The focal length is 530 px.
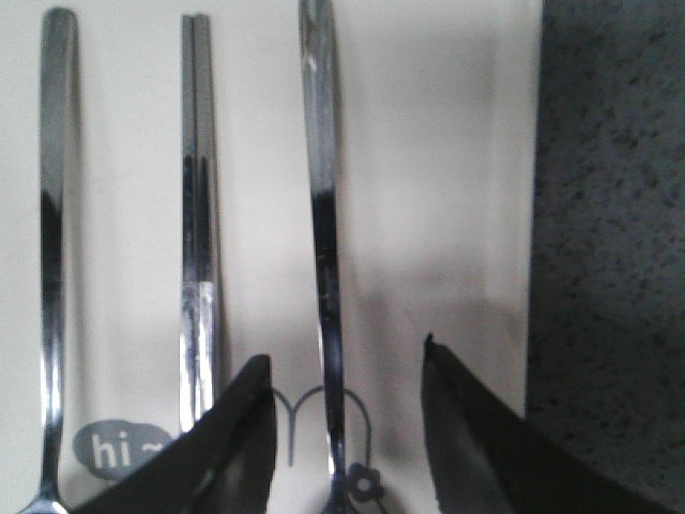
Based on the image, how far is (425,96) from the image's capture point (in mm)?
149

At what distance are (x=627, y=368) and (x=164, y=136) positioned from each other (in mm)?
147

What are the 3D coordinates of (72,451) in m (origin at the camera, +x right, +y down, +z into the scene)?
(-0.080, 0.062, 0.160)

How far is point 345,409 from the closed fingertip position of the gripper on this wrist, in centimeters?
3.9

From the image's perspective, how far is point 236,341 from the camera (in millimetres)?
155

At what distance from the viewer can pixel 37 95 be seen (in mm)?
159

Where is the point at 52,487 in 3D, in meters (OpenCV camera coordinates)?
(-0.081, 0.069, 0.151)

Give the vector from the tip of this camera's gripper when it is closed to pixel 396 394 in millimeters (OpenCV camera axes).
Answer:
(13, 11, 34)

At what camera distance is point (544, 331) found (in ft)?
0.487

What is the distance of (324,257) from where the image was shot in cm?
15.2

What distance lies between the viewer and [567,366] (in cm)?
14.8

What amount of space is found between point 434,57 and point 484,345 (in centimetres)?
8.2

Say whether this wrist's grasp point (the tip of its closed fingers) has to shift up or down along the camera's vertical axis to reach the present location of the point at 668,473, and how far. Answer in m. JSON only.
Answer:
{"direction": "down", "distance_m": 0.031}

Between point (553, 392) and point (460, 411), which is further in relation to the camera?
point (553, 392)

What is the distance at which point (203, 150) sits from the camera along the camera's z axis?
0.155 m

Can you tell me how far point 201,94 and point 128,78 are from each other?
23 mm

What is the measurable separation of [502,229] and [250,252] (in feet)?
0.236

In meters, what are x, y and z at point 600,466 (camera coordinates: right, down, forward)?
(0.073, 0.061, 0.147)

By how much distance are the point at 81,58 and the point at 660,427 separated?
0.643 feet

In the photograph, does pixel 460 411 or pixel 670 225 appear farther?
pixel 670 225

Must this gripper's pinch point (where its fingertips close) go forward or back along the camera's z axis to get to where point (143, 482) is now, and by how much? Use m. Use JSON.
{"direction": "back", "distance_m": 0.047}

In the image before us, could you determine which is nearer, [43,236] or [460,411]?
[460,411]

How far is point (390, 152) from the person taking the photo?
15.1 cm

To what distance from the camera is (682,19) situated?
144 mm

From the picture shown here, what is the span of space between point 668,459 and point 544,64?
0.374 feet
